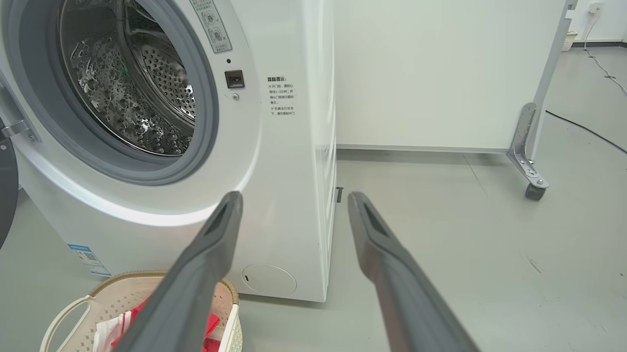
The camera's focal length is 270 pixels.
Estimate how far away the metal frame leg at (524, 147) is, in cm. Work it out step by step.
Real size ≈ 24.3 cm
Edges: (520, 117), (532, 199)
Size in pixels = √((532 − 520)² + (199 − 117)²) = 83 px
Distance from the camera = focal length × real size ÷ size in pixels = 270 × 24.3 ÷ 83 = 79.0 cm
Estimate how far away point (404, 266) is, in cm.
7.6
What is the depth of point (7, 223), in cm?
41.7
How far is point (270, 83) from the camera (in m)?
0.306
